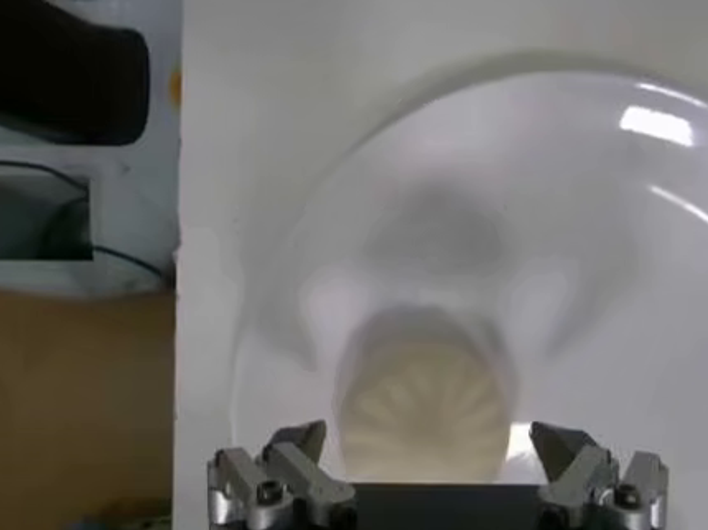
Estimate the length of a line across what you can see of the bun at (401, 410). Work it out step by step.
Real size ~ 8.0 cm
Edge pixels: (341, 410), (506, 410)
Size in the image = 506 - 341 = 165 px
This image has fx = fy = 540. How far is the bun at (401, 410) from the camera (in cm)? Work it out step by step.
Depth = focal length * real size / size in the image = 540 * 8.0 / 165 = 26.2 cm
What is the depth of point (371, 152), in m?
0.247
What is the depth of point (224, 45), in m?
0.275
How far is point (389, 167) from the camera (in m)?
0.250
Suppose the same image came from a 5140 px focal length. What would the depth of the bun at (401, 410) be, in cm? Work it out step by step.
Depth = focal length * real size / size in the image = 5140 * 8.0 / 165 = 249.2 cm
